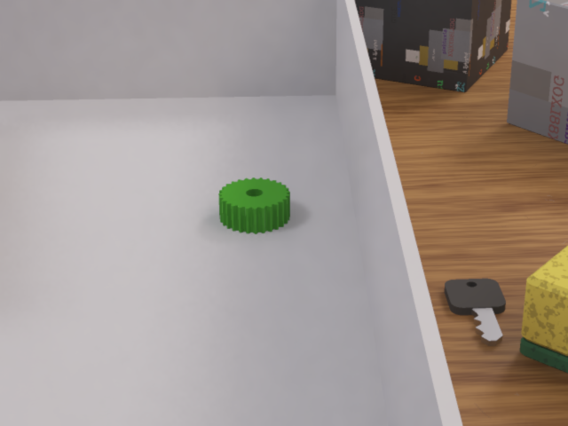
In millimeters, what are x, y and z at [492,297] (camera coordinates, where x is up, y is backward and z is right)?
(-32, -411, 78)

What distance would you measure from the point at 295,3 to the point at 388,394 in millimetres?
289

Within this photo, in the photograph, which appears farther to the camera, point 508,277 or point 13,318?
point 508,277

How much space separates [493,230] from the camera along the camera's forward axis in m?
0.47

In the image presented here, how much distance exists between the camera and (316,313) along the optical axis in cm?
40.3

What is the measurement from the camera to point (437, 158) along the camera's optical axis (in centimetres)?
53.2

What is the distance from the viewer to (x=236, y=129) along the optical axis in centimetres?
56.1

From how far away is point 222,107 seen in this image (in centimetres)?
58.7

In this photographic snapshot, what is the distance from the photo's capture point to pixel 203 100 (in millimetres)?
597

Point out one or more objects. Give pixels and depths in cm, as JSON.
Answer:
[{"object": "key", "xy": [477, 304], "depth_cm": 40.7}]

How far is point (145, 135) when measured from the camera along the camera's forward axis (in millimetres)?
555

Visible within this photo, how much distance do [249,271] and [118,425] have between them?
104 mm

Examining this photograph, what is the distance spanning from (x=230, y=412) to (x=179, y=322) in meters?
0.06

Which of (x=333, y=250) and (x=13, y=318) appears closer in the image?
(x=13, y=318)

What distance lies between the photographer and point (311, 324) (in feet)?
1.30

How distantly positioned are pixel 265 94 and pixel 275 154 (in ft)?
0.26

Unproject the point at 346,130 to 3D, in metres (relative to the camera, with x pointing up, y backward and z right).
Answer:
(0.039, -0.518, 0.029)

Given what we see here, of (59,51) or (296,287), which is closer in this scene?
(296,287)
